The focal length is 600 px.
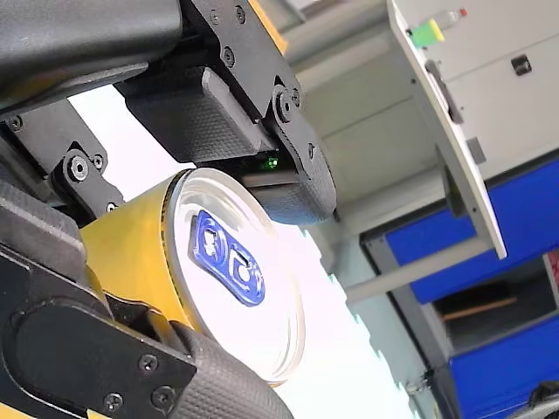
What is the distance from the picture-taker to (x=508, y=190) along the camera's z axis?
238.6 centimetres

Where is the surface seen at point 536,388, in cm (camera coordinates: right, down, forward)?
(122.0, 61.7, 204.7)

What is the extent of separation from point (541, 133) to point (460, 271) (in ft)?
2.702

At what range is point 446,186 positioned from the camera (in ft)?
6.167

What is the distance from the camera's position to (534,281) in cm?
313.3

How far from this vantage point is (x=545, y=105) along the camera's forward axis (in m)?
2.151

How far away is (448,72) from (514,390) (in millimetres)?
1805

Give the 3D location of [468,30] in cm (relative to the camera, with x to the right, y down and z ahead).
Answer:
(92.9, -84.1, 208.4)

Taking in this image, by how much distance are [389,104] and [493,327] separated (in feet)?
5.109

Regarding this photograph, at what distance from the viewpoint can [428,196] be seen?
2.495 meters

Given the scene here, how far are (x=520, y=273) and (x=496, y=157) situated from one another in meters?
1.112

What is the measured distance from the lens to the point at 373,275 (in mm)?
2780

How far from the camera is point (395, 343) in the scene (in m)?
2.711

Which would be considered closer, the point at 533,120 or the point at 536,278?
the point at 533,120

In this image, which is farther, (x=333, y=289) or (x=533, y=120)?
(x=533, y=120)

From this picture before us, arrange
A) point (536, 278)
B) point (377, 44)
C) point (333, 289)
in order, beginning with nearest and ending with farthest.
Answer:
point (333, 289)
point (377, 44)
point (536, 278)

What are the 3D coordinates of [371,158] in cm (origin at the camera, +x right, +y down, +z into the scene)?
(56.4, -34.1, 246.6)

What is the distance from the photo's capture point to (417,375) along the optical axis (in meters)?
2.868

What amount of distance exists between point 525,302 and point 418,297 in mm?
826

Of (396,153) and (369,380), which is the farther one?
(396,153)

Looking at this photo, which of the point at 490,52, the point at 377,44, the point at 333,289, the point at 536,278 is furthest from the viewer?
the point at 536,278

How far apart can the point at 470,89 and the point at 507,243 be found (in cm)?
78.3

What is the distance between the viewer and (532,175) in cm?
232.1
